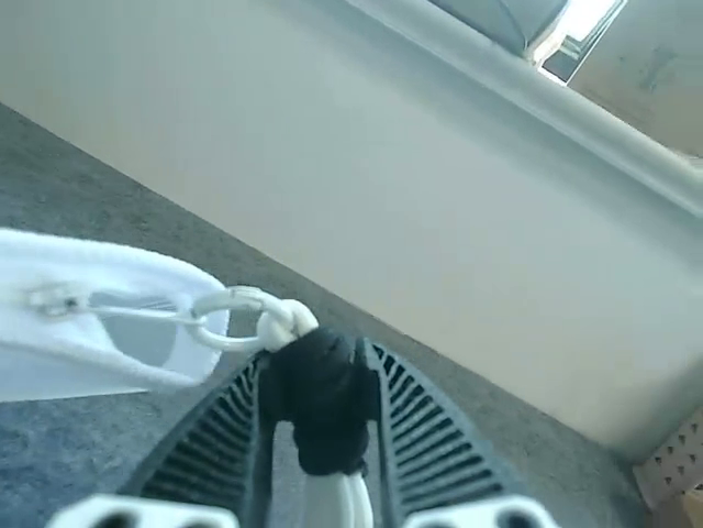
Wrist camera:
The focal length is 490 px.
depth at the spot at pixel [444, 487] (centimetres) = 8.1
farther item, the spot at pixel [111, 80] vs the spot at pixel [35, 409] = spot at pixel [111, 80]
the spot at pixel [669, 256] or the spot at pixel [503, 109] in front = spot at pixel [503, 109]
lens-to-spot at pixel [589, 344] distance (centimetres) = 57.7
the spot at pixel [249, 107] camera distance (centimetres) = 44.3
